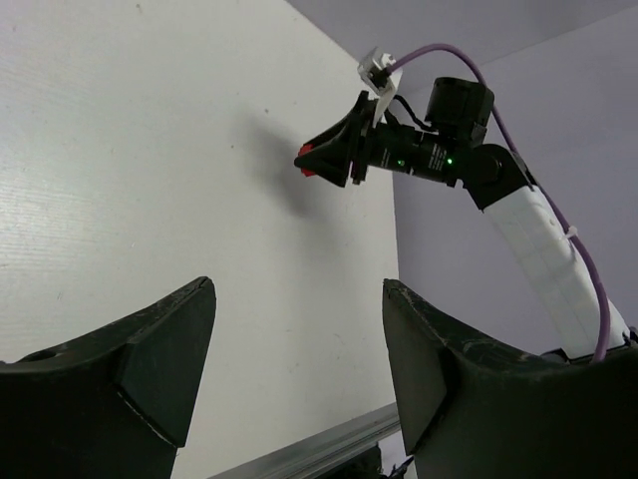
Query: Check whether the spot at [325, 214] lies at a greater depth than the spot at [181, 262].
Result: Yes
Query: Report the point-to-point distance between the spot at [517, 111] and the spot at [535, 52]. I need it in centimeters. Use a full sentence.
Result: Going straight from the spot at [517, 111] to the spot at [535, 52] covers 11.9 cm.
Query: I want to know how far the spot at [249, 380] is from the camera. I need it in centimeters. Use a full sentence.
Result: In this image, the depth of the spot at [249, 380] is roughly 50.0 cm.
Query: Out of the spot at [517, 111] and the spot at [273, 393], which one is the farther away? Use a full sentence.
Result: For the spot at [517, 111] versus the spot at [273, 393], the deeper object is the spot at [517, 111].
